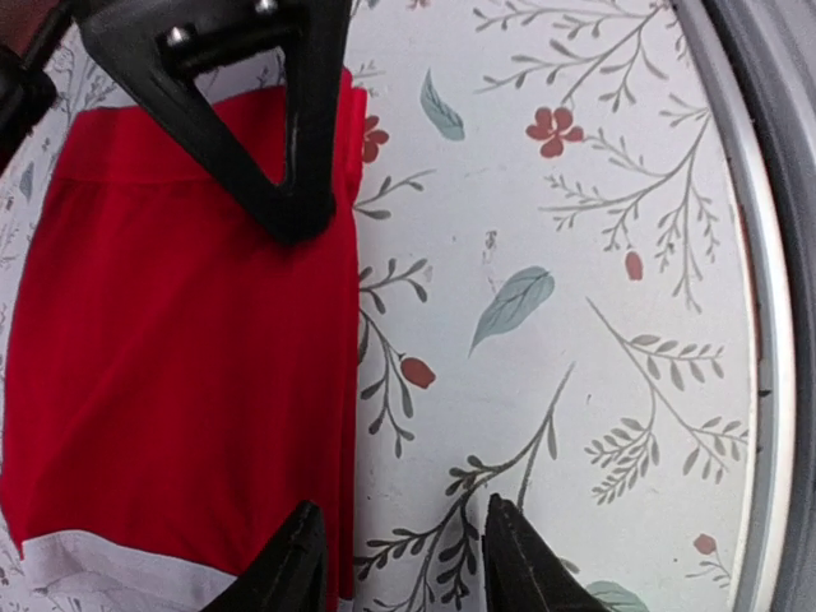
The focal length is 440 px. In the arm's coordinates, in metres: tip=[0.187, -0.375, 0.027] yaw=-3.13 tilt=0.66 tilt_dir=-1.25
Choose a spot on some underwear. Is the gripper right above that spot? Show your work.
Underwear: at (182, 369)
Spot straight below the gripper: (425, 494)
Gap right in the picture ≈ -0.080 m
Gap up in the picture ≈ 0.035 m
Picture right, in the arm's axes = (cos(yaw), sin(yaw)) = (cos(-3.13), sin(-3.13)) = (-1.000, -0.012)
Picture up, in the arm's axes = (-sin(yaw), cos(yaw)) = (0.012, -1.000)
Move = gap right × picture right + gap up × picture up = -0.080 × (-1.000, -0.012) + 0.035 × (0.012, -1.000) = (0.080, -0.034) m
New position = tip + move = (0.187, -0.375) + (0.080, -0.034) = (0.267, -0.409) m
Length of the move = √(0.080² + (-0.034)²) = 0.087 m
Lined up (within 0.02 m)? 0.087 ≥ 0.02, so no
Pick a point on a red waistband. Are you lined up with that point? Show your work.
Red waistband: at (117, 145)
Spot straight below the gripper: (425, 494)
Gap right in the picture ≈ -0.127 m
Gap up in the picture ≈ 0.126 m
Picture right, in the arm's axes = (cos(yaw), sin(yaw)) = (cos(-3.13), sin(-3.13)) = (-1.000, -0.012)
Picture up, in the arm's axes = (-sin(yaw), cos(yaw)) = (0.012, -1.000)
Move = gap right × picture right + gap up × picture up = -0.127 × (-1.000, -0.012) + 0.126 × (0.012, -1.000) = (0.129, -0.124) m
New position = tip + move = (0.187, -0.375) + (0.129, -0.124) = (0.316, -0.499) m
Length of the move = √(0.129² + (-0.124)²) = 0.179 m
Lined up (within 0.02 m)? 0.179 ≥ 0.02, so no
